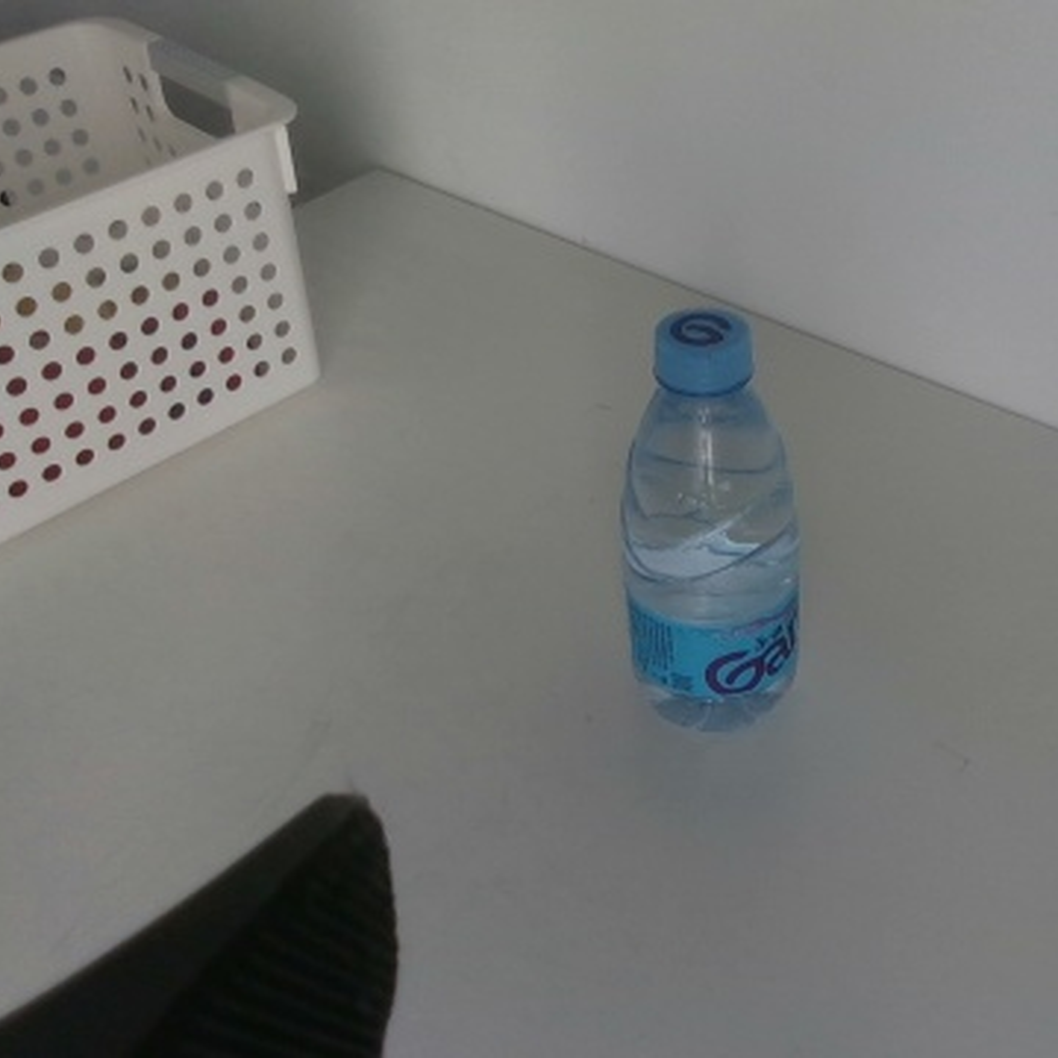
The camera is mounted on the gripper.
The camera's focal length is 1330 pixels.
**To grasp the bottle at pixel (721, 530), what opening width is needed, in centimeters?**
6.1

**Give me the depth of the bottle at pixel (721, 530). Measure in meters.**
0.441

